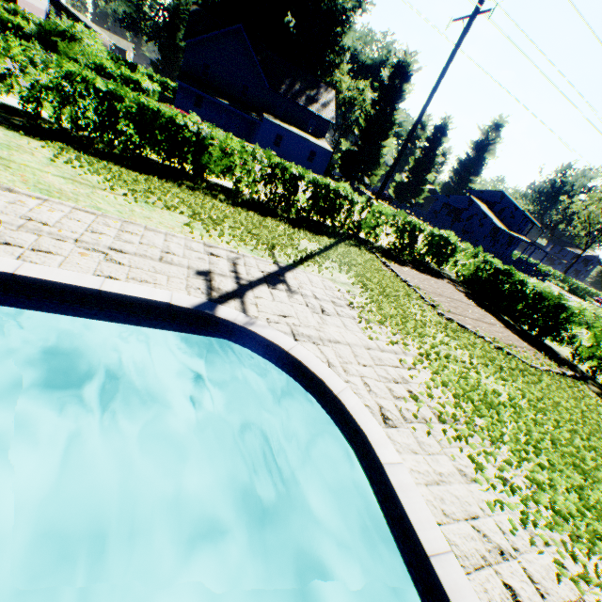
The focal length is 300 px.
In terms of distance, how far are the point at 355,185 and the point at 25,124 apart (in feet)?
123

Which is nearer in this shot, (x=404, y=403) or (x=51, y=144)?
(x=404, y=403)

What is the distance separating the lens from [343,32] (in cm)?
4666

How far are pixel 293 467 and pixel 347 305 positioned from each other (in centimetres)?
347

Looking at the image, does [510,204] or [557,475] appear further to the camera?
[510,204]

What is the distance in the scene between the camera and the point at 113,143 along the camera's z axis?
9102mm

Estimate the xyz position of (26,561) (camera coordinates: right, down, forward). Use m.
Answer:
(-3.35, 3.18, 3.68)

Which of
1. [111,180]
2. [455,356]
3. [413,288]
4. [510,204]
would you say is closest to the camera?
[455,356]

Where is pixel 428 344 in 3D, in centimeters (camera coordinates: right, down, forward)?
(289, 99, 682)

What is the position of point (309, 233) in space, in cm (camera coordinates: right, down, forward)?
(33, -245, 1098)

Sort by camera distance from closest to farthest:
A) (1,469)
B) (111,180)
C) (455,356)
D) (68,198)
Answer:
(1,469) → (68,198) → (455,356) → (111,180)

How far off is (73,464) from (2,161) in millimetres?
5744

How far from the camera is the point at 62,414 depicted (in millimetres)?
4750

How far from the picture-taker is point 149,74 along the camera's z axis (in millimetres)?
55469

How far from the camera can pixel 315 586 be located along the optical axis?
3955 mm

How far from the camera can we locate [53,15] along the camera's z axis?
63.8ft

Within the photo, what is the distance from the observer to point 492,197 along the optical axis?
180ft

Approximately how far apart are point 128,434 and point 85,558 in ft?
5.88

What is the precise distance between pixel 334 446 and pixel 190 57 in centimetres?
4642

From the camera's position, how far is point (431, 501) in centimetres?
320

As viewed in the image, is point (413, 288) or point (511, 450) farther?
point (413, 288)

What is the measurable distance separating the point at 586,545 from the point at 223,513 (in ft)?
16.1

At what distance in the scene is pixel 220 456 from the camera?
18.5 feet
